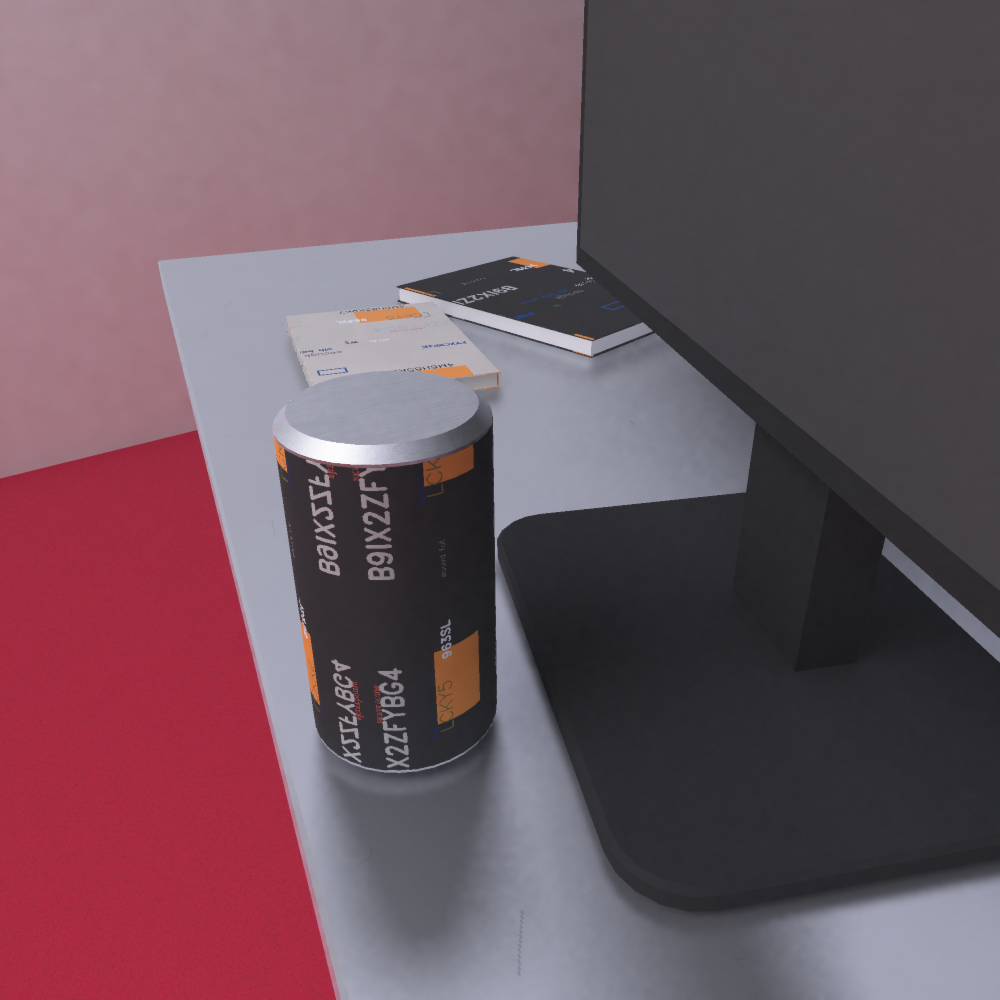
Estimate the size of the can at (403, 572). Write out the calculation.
Real size ≈ 13.2 cm
Edge pixels: (375, 371), (431, 767)
Apparent size = √((431 − 375)² + (767 − 371)²) = 400 px
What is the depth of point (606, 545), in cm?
40.7
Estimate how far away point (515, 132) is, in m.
2.914
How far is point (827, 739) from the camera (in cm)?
29.6
